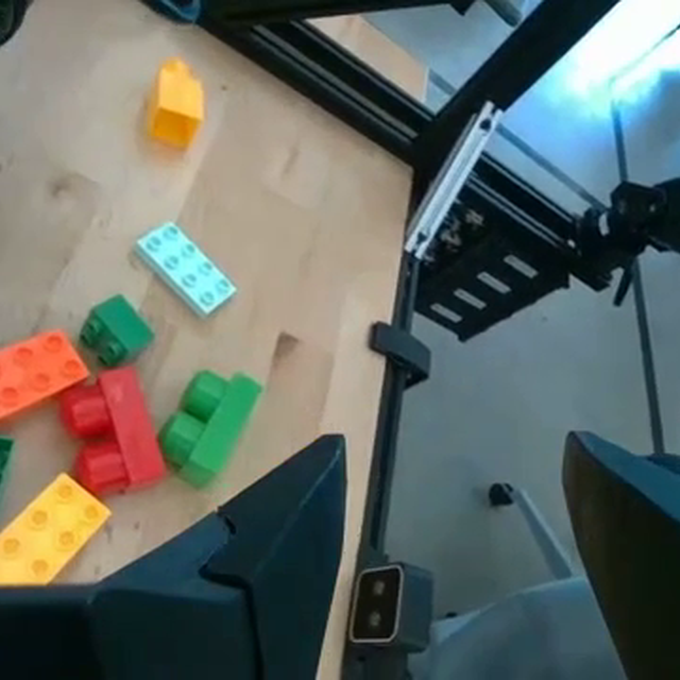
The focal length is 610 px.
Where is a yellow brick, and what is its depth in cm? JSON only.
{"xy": [34, 546], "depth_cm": 28.2}
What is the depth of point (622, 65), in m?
3.741
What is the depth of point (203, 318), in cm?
40.6
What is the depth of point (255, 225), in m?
0.467
